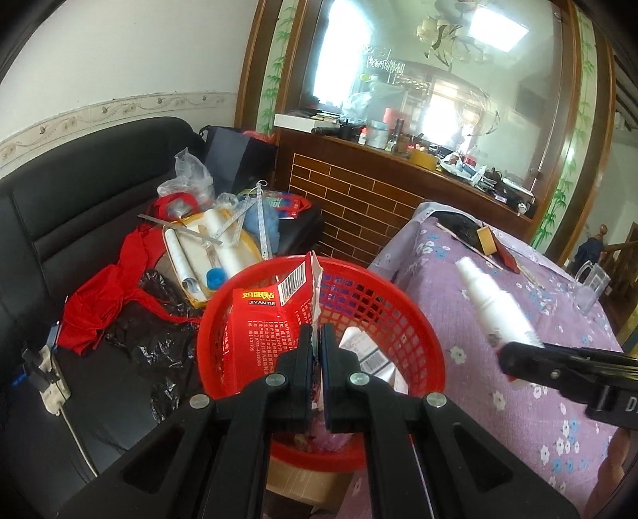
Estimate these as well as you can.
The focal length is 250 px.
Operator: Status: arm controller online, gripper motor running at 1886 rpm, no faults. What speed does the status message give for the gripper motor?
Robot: The gripper motor is running at 1886 rpm.
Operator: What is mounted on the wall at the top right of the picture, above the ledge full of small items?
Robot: A large mirror in a wooden frame
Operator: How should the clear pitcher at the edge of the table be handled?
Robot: Grip it firmly by its handle and keep it upright in case there is liquid inside.
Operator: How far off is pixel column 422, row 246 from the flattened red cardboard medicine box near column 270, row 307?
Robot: approx 38.7 centimetres
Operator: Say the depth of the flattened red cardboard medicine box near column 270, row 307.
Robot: It's 14.1 centimetres away.
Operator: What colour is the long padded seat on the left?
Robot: Black
